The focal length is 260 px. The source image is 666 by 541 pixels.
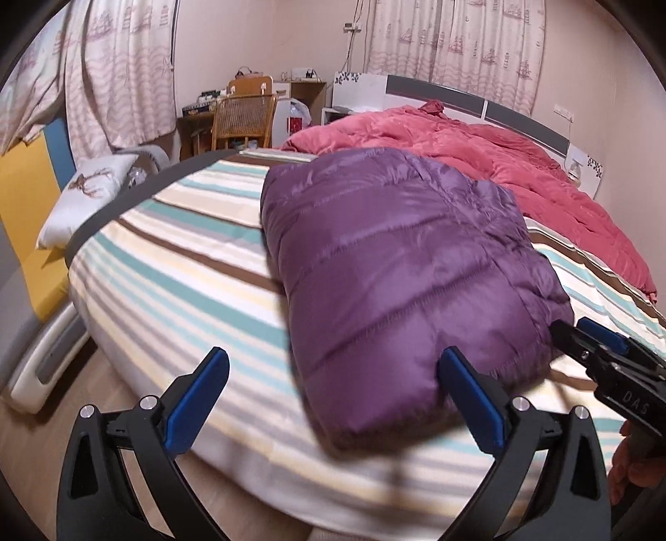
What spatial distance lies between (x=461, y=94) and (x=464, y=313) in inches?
95.03

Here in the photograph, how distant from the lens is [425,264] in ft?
0.521

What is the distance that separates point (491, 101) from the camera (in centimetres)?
150.3

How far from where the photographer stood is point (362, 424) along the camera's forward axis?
0.108m

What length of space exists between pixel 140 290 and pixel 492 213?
38.3cm

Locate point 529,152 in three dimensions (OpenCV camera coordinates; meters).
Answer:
(1.479, -0.981, 1.343)

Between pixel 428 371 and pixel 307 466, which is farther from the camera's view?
pixel 307 466

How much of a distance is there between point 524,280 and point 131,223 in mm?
530

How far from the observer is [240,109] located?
1.170 metres

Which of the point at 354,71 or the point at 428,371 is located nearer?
the point at 428,371

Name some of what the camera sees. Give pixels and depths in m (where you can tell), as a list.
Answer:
- yellow-blue mat [29, 216]
- wicker chair [243, 120]: 1.211 m
- striped bed sheet [174, 274]: 0.256 m
- pillow [83, 195]

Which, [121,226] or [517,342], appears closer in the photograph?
[517,342]

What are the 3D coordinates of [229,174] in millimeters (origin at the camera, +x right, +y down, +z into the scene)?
(-219, -224, 475)

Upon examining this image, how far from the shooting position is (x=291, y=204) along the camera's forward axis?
0.264 meters

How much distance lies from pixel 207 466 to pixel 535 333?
25.6 centimetres

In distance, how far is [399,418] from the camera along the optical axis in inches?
4.22

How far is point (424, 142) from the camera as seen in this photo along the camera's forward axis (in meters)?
0.797

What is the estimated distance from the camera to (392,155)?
11.39 inches
